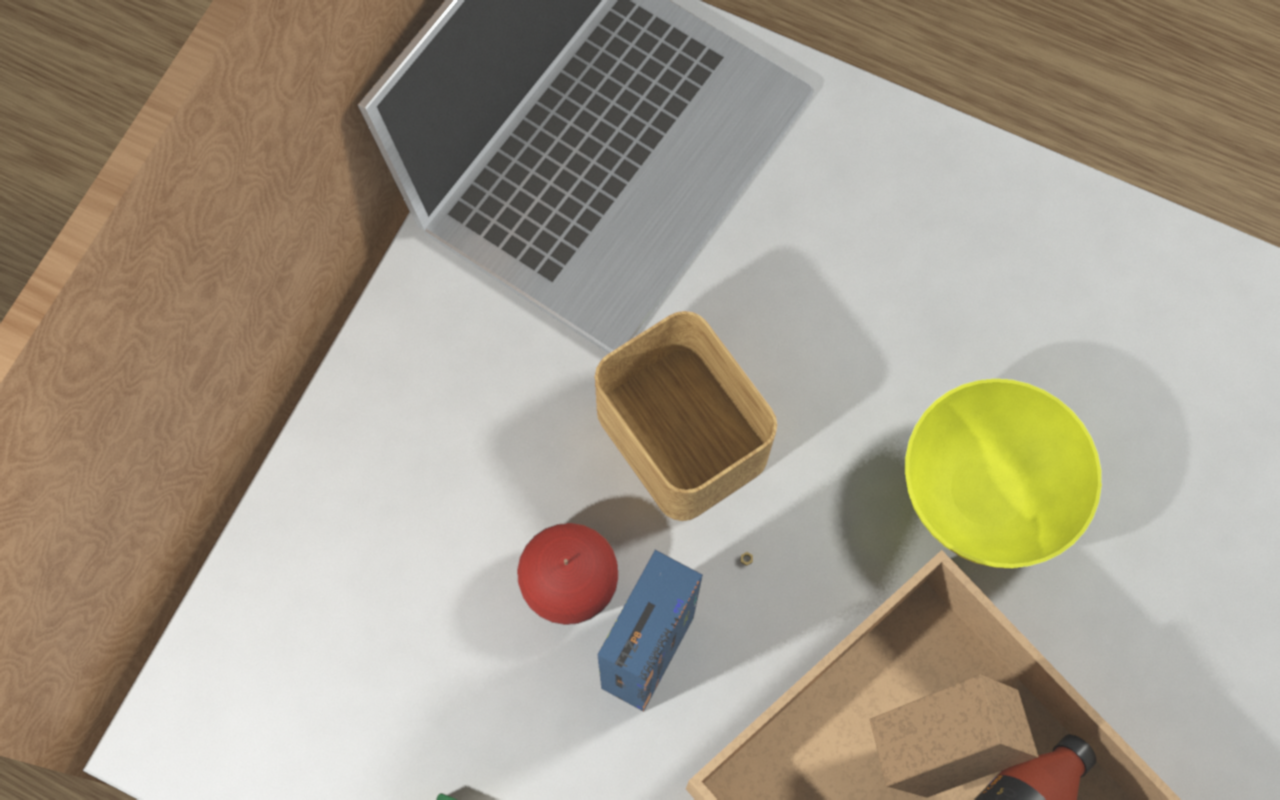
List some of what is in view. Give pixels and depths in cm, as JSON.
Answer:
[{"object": "box", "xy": [649, 630], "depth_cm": 110.9}, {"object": "laptop", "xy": [578, 145], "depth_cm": 140.0}]

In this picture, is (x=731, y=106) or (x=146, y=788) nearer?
(x=146, y=788)

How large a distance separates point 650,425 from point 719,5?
3.521ft

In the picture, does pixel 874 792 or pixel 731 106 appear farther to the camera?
pixel 731 106

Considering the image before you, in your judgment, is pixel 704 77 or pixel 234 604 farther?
pixel 704 77

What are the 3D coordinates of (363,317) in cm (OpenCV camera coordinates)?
(-23.5, -7.0, 136.1)

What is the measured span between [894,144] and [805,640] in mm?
449

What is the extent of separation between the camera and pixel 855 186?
1402 millimetres

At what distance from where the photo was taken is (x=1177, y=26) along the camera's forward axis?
222.7 centimetres

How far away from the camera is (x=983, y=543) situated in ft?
4.238

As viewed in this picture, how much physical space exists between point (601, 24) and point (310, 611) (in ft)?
1.891

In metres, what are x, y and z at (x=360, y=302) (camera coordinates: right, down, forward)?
(-0.238, -0.083, 1.365)

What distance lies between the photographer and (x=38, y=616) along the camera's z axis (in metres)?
1.097

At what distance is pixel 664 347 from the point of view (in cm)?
132.5

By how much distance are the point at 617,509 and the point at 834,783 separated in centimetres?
27.6

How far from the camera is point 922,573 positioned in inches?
47.97

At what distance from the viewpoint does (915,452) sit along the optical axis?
1.288 meters

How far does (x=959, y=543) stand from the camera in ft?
4.203
